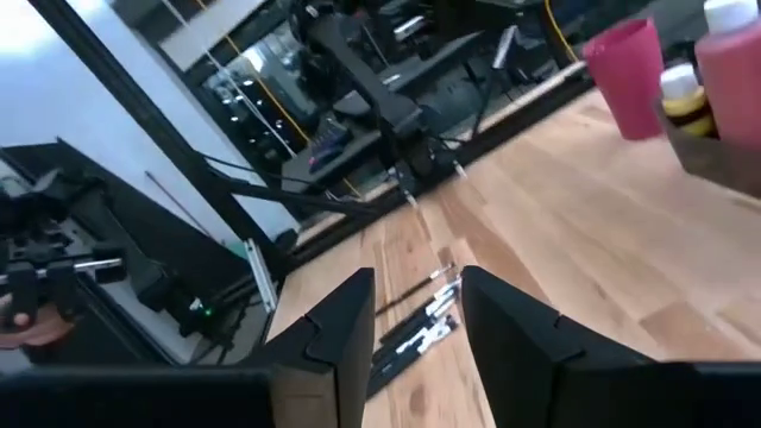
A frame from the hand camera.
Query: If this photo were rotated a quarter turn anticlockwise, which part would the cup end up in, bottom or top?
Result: top
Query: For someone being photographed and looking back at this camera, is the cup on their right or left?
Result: left
